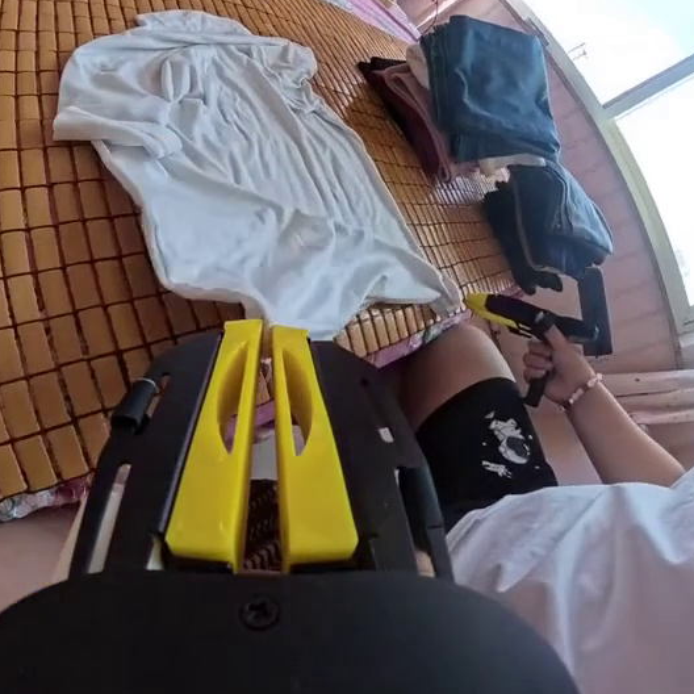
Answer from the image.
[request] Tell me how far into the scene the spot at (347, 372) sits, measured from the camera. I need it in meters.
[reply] Looks like 0.101 meters.
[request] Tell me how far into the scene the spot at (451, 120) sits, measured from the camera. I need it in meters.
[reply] Looks like 0.545 meters.
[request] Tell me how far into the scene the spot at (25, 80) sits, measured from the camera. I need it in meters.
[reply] Looks like 0.195 meters.
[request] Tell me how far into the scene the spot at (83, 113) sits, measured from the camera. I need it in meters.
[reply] Looks like 0.219 meters.
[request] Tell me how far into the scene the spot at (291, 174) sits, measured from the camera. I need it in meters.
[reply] Looks like 0.379 meters.
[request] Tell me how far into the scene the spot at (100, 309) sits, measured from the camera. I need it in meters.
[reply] Looks like 0.226 meters.
